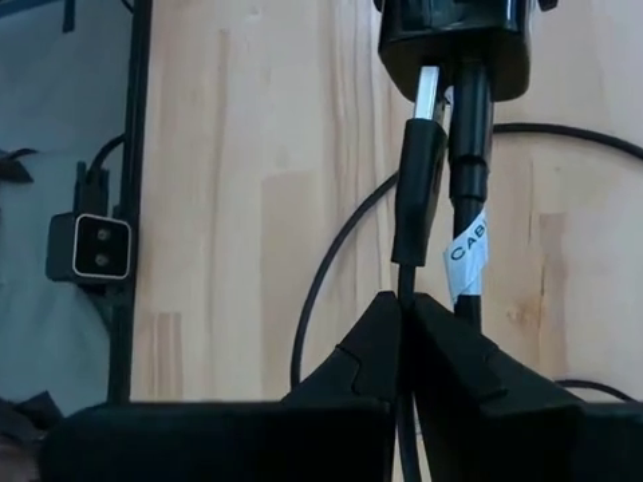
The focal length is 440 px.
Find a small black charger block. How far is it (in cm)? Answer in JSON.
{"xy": [87, 260], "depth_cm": 29.6}
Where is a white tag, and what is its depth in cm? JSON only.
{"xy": [466, 255], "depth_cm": 9.3}
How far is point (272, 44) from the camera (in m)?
0.333
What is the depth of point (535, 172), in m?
0.264
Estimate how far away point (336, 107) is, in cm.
30.9
